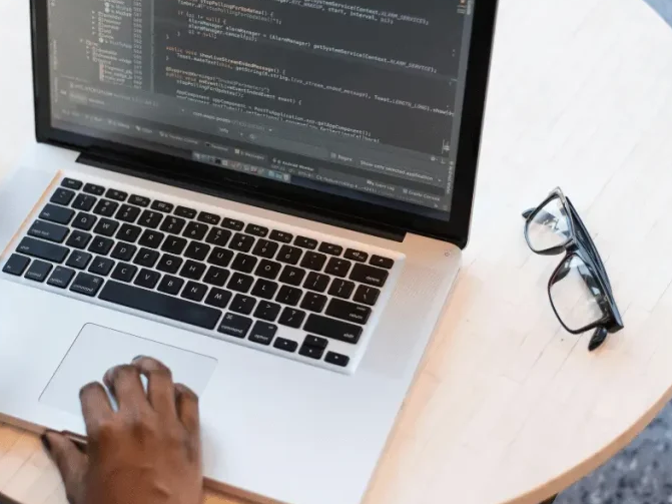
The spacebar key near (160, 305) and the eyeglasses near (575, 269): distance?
Best guess: 30 cm.

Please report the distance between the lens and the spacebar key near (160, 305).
The spacebar key near (160, 305) sits about 122 cm away.

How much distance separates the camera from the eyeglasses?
About 124 cm.

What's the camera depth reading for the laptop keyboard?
Roughly 123 cm.

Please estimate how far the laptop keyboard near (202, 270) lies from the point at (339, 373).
That's roughly 13 cm.

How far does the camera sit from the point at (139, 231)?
Maybe 126 cm.

